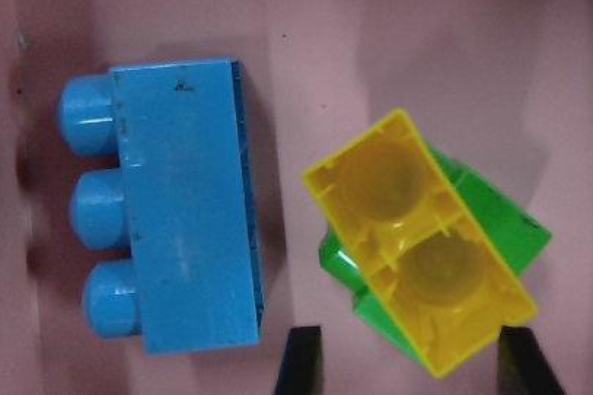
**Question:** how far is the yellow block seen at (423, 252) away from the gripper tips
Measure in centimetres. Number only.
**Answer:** 4.2

